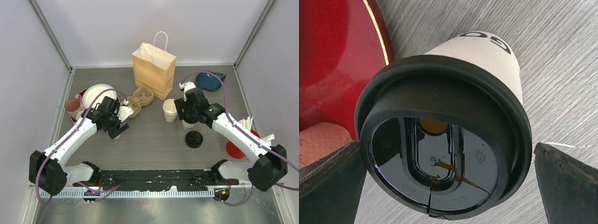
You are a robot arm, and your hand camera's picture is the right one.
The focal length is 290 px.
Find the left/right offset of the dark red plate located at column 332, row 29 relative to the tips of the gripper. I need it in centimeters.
Just about 10.3 centimeters to the left.
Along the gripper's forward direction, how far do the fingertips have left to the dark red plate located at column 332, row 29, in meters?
0.131 meters.
